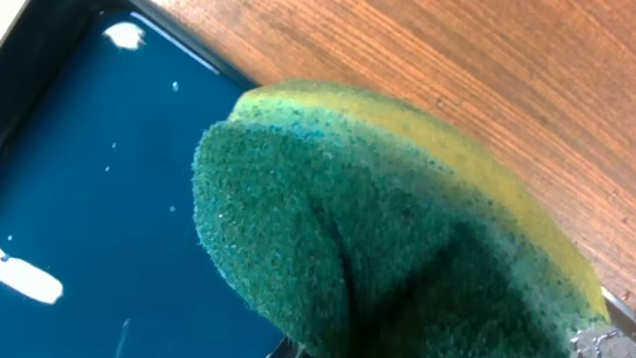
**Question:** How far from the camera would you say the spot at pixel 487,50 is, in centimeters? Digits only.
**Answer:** 24.2

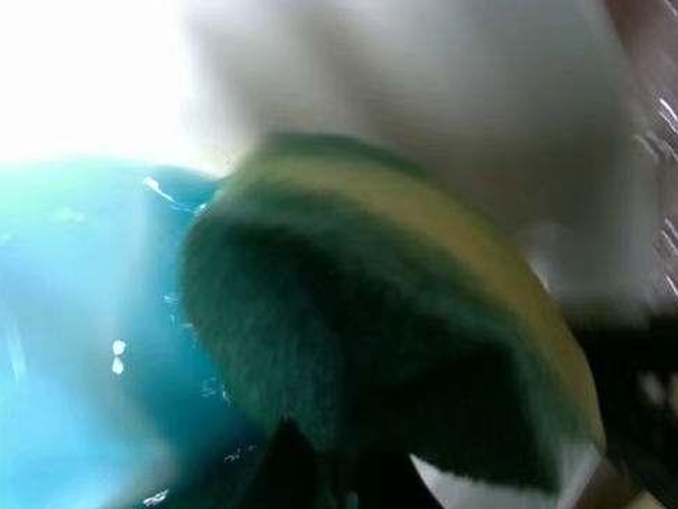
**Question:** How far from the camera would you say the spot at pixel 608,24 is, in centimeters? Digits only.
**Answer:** 9.8

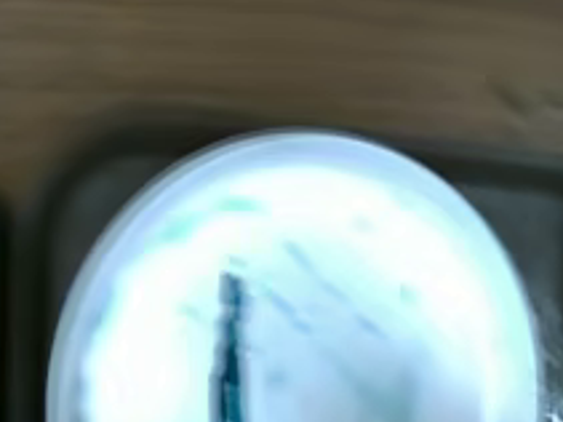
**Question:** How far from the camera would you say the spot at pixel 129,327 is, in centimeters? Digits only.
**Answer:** 28.5

